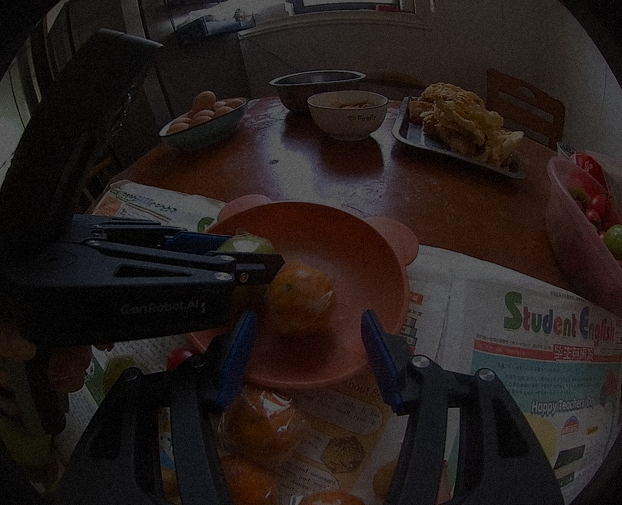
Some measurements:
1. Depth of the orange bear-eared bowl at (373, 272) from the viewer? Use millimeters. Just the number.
151
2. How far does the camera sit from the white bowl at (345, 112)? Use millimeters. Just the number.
246
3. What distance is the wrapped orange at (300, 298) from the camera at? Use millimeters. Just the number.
119
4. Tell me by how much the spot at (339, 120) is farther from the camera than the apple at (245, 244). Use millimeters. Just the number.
113
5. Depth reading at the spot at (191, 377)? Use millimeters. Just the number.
66
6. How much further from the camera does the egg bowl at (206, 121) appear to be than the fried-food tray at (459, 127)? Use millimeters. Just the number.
82
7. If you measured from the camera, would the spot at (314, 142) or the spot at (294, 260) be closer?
spot at (294, 260)
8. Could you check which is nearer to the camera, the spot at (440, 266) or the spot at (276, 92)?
spot at (440, 266)
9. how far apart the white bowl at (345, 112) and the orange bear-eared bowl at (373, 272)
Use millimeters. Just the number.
205
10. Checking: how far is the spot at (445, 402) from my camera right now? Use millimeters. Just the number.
53
